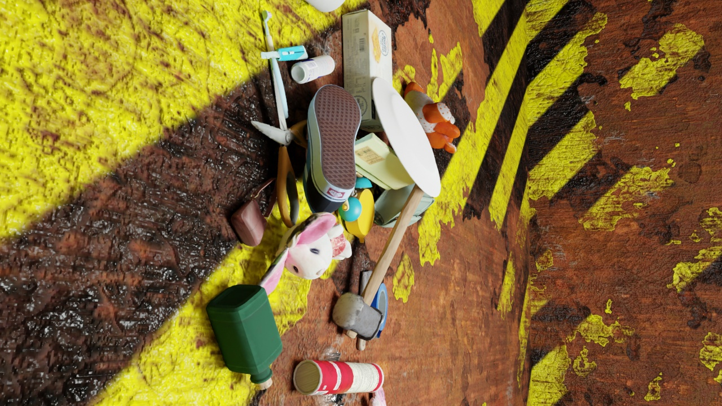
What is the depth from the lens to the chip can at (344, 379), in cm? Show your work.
Opposite edges: (292, 377), (384, 377)
True span across the view: about 15.0 cm
Span in pixels = 384 - 292 = 92 px
Focal length: about 520 px
Depth = focal length * true span / span in pixels = 520 * 15.0 / 92 = 84.8 cm
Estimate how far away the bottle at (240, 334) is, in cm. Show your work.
Opposite edges: (231, 286), (263, 382)
True span across the view: about 12.5 cm
Span in pixels = sqrt((263 - 231)^2 + (382 - 286)^2) = 101 px
Depth = focal length * true span / span in pixels = 520 * 12.5 / 101 = 64.4 cm
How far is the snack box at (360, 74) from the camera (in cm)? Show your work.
Opposite edges: (365, 9), (369, 132)
True span across the view: about 23.3 cm
Span in pixels = sqrt((369 - 365)^2 + (132 - 9)^2) = 123 px
Depth = focal length * true span / span in pixels = 520 * 23.3 / 123 = 98.5 cm
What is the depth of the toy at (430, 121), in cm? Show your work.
Opposite edges: (411, 81), (453, 153)
True span across the view: about 19.6 cm
Span in pixels = sqrt((453 - 411)^2 + (153 - 81)^2) = 83 px
Depth = focal length * true span / span in pixels = 520 * 19.6 / 83 = 122.8 cm
